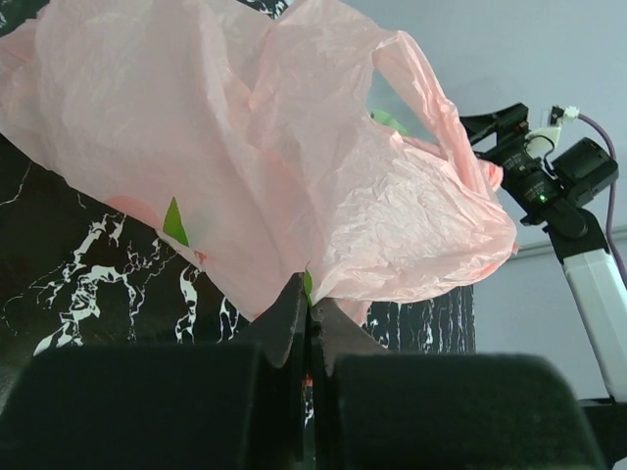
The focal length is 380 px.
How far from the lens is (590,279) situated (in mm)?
471

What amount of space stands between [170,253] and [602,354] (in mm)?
508

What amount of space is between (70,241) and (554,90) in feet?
2.620

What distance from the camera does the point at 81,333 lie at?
11.59 inches

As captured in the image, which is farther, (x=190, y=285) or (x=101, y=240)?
(x=190, y=285)

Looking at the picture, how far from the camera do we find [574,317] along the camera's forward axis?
35.75 inches

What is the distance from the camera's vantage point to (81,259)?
1.008 ft

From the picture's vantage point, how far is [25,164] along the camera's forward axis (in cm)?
29.2

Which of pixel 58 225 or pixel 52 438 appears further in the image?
pixel 58 225

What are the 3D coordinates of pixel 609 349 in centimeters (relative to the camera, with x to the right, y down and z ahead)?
(35.2, 13.2, 45.1)

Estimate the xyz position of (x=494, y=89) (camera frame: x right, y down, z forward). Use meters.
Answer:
(0.340, -0.283, 0.719)

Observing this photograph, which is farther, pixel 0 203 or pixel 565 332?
pixel 565 332

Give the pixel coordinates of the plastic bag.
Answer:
[294,147]

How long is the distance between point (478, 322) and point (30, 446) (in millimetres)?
1135

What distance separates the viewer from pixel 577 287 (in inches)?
18.82

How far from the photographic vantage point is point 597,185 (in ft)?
1.629

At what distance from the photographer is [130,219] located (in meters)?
0.346

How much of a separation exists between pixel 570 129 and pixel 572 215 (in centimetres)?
36.7
